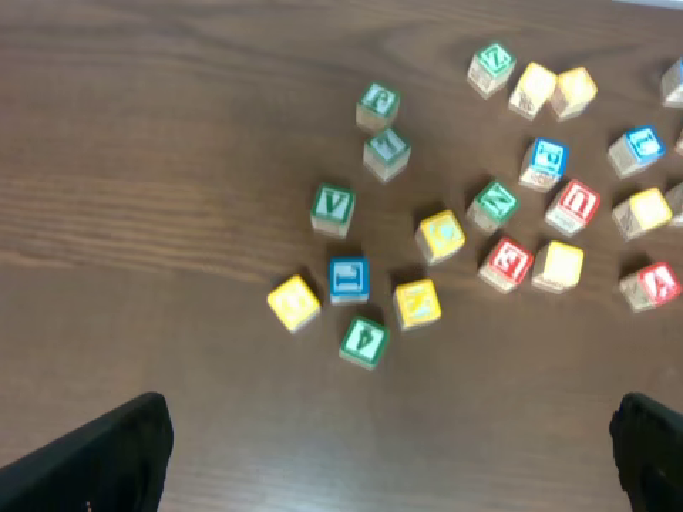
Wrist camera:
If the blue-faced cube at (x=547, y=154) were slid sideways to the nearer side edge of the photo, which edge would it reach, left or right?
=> right
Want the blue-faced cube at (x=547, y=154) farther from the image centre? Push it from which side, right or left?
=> left
